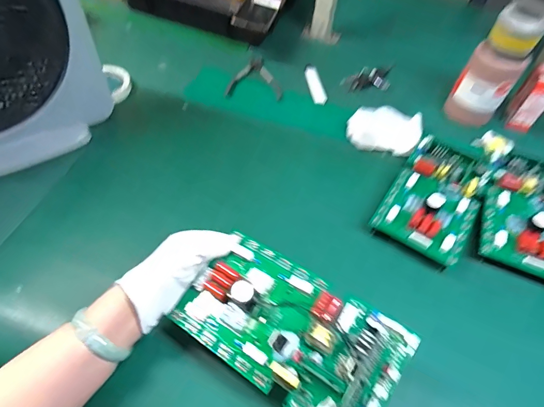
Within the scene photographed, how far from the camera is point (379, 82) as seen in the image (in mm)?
758

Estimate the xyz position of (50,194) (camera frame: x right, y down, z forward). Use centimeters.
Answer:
(-32.4, -1.3, 53.6)

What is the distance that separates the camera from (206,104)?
68.5 cm

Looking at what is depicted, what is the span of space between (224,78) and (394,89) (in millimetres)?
353

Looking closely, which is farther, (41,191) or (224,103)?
(224,103)

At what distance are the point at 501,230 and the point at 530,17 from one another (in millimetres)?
344

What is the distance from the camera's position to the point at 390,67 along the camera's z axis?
808 millimetres

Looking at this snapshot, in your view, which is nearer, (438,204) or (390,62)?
(438,204)

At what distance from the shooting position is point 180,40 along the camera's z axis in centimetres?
79.8

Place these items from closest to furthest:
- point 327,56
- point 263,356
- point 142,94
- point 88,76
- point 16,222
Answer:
point 263,356 → point 16,222 → point 88,76 → point 142,94 → point 327,56

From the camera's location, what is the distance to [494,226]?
530 millimetres

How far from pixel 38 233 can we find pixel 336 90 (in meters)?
0.581

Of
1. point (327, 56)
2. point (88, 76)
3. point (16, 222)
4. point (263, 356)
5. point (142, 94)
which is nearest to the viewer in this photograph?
point (263, 356)

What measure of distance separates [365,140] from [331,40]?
1.063ft

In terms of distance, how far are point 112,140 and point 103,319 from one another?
1.112 feet

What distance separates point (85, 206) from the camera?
0.540m

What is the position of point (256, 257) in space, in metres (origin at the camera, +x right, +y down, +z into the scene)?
(-0.017, 0.062, 0.418)

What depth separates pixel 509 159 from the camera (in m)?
0.602

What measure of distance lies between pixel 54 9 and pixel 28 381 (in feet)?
1.492

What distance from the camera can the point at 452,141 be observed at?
2.226 ft

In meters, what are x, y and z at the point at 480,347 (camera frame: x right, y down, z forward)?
(0.274, 0.190, 0.480)

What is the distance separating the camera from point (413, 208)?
0.536 m

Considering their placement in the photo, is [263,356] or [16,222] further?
[16,222]
